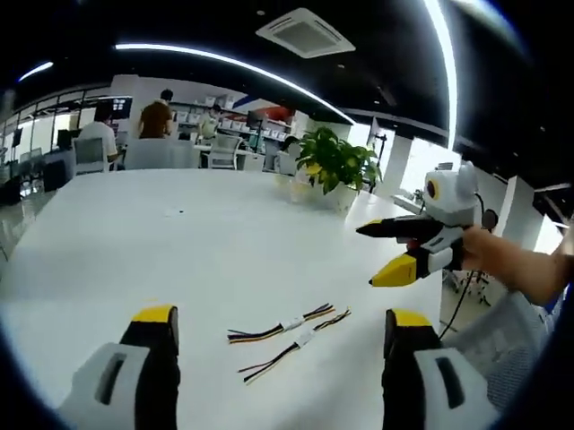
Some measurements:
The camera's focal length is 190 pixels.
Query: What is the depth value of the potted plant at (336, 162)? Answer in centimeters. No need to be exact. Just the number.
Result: 68
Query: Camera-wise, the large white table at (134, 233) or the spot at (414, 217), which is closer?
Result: spot at (414, 217)
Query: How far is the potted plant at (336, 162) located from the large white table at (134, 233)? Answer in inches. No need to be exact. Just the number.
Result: 27
